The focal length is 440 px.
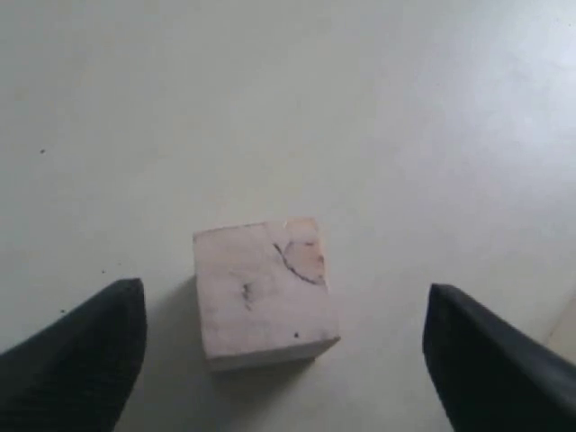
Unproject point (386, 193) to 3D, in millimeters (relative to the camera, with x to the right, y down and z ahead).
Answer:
(46, -1, 204)

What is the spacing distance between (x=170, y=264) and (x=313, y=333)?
7.7 centimetres

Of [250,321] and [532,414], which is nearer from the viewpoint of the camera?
[532,414]

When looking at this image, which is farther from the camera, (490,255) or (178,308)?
(490,255)

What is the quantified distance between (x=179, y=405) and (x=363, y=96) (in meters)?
0.164

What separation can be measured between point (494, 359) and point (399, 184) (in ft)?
0.414

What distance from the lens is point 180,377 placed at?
15.7cm

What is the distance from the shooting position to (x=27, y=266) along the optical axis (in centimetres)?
16.9

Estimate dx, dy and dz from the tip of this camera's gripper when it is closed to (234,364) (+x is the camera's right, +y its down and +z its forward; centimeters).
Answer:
(-1.8, 2.1, 1.9)

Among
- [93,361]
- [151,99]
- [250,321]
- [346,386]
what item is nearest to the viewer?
[93,361]

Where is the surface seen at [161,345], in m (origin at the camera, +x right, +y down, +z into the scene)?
(-0.045, 0.054, 0.162)

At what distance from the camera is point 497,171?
21.6 cm

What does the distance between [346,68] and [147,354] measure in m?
0.168

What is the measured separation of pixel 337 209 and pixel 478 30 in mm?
153

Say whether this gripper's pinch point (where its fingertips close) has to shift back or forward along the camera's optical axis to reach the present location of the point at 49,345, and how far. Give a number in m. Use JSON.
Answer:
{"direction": "back", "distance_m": 0.038}

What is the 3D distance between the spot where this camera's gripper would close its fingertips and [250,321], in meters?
0.012

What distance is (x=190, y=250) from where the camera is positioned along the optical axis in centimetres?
18.0

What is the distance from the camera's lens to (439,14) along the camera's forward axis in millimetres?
267

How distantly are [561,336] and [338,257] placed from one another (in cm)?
9.3

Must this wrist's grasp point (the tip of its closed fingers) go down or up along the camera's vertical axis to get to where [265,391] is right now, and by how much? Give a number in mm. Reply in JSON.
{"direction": "down", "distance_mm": 38}

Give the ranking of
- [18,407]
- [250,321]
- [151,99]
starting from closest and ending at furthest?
[18,407]
[250,321]
[151,99]

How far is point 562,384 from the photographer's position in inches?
2.87

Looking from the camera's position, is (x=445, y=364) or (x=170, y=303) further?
(x=170, y=303)

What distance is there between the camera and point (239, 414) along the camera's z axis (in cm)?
15.4

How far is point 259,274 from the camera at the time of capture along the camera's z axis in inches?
5.02

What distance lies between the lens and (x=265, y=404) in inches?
6.15

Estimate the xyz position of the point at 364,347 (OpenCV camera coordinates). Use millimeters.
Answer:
(30, 58, 170)
